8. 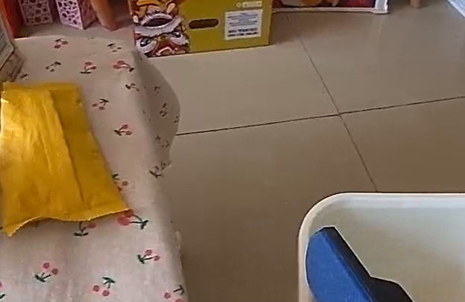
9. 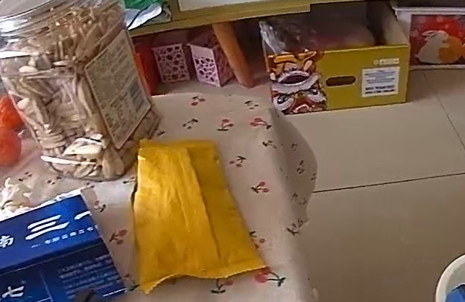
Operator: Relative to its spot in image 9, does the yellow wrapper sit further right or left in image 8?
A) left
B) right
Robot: A)
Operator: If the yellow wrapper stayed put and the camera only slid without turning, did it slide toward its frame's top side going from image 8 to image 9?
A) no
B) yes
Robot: B)
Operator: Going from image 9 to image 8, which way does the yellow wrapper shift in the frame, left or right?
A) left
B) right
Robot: A)
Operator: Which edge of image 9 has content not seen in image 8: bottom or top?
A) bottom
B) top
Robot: B)
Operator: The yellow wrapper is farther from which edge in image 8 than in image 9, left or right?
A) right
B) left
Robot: A)
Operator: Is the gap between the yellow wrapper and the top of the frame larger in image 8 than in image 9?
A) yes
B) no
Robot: B)
